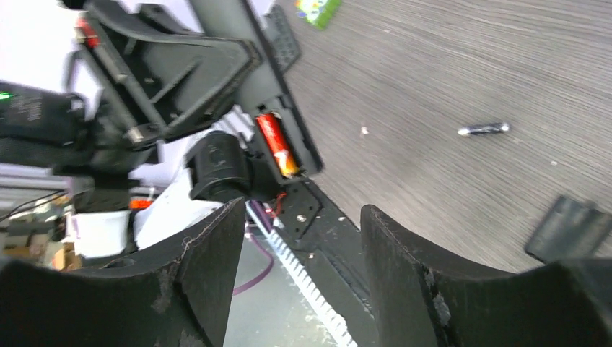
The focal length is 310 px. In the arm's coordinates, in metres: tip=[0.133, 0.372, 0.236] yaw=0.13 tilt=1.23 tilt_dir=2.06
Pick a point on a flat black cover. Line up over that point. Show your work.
Flat black cover: at (568, 227)
Where the gripper would land: (462, 224)
Gap right in the image: about 0.081 m
Gap up in the image: about -0.005 m
Image right, in the arm's axes = (cos(yaw), sin(yaw)) = (cos(0.13), sin(0.13)) = (0.992, 0.130)
Image up, in the arm's axes = (-sin(yaw), cos(yaw)) = (-0.130, 0.992)
Move = gap right * image right + gap up * image up = 0.081 * (0.992, 0.130) + (-0.005) * (-0.130, 0.992) = (0.081, 0.006) m
Target = tip + move = (0.133, 0.372) + (0.081, 0.006) = (0.214, 0.378) m
Length of the move = sqrt(0.081^2 + 0.006^2) = 0.081 m
Already lined up (within 0.02 m)? 0.081 >= 0.02, so no
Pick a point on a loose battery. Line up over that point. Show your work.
Loose battery: at (482, 129)
Where the gripper would land: (462, 224)
Gap right in the image: about 0.029 m
Gap up in the image: about 0.088 m
Image right, in the arm's axes = (cos(yaw), sin(yaw)) = (cos(0.13), sin(0.13)) = (0.992, 0.130)
Image up, in the arm's axes = (-sin(yaw), cos(yaw)) = (-0.130, 0.992)
Move = gap right * image right + gap up * image up = 0.029 * (0.992, 0.130) + 0.088 * (-0.130, 0.992) = (0.017, 0.091) m
Target = tip + move = (0.133, 0.372) + (0.017, 0.091) = (0.150, 0.463) m
Length of the move = sqrt(0.017^2 + 0.091^2) = 0.093 m
Already lined up (within 0.02 m)? 0.093 >= 0.02, so no
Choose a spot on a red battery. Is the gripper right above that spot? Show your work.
Red battery: at (276, 143)
Where the gripper would land: (462, 224)
Gap right in the image: about -0.044 m
Gap up in the image: about 0.046 m
Image right, in the arm's axes = (cos(yaw), sin(yaw)) = (cos(0.13), sin(0.13)) = (0.992, 0.130)
Image up, in the arm's axes = (-sin(yaw), cos(yaw)) = (-0.130, 0.992)
Move = gap right * image right + gap up * image up = -0.044 * (0.992, 0.130) + 0.046 * (-0.130, 0.992) = (-0.050, 0.040) m
Target = tip + move = (0.133, 0.372) + (-0.050, 0.040) = (0.083, 0.412) m
Length of the move = sqrt((-0.050)^2 + 0.040^2) = 0.064 m
Lined up (within 0.02 m)? 0.064 >= 0.02, so no
